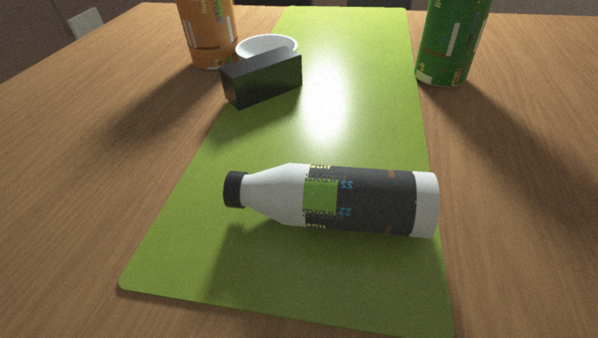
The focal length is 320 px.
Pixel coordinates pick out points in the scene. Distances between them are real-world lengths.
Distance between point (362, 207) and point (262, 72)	8.9 inches
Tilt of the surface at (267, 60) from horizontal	0°
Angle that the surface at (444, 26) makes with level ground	90°
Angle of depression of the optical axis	44°
